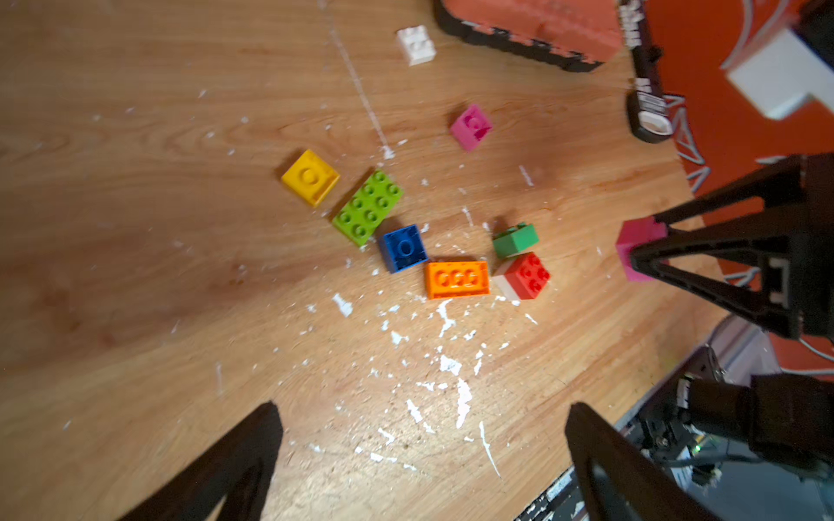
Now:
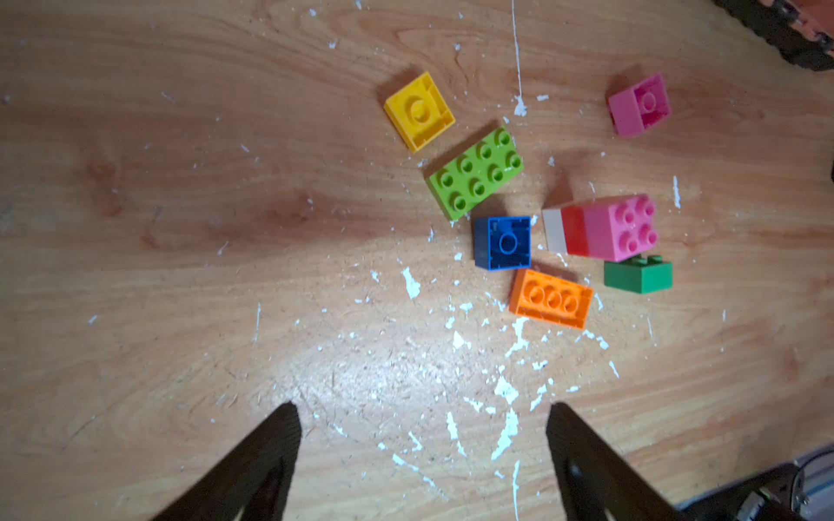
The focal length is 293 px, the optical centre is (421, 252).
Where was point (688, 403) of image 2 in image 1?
[600, 326]
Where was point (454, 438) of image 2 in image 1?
[419, 421]
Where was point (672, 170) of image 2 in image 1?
[516, 162]
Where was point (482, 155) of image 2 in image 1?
[368, 193]
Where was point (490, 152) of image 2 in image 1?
[373, 189]
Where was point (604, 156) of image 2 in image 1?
[462, 167]
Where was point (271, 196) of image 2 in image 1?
[208, 273]
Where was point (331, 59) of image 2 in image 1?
[233, 161]
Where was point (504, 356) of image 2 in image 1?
[438, 337]
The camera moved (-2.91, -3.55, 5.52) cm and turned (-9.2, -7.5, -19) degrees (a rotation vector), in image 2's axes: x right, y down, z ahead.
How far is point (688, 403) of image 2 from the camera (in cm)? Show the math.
Same point in image 1: (600, 326)
Lens distortion: small, but non-square pixels can throw off triangulation
Depth by eye ~ 28.8 cm
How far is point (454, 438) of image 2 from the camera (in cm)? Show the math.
Same point in image 1: (419, 421)
Lens distortion: small, but non-square pixels can throw off triangulation
Depth by eye ~ 21.3 cm
